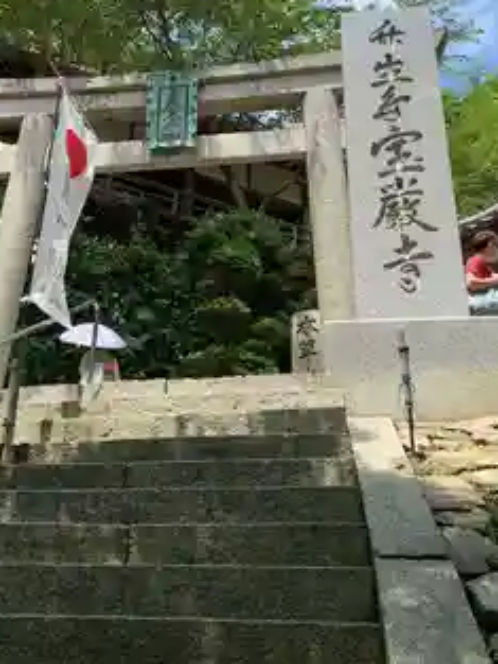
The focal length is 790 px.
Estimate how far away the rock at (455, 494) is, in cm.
441.8
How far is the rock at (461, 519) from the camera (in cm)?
396.3
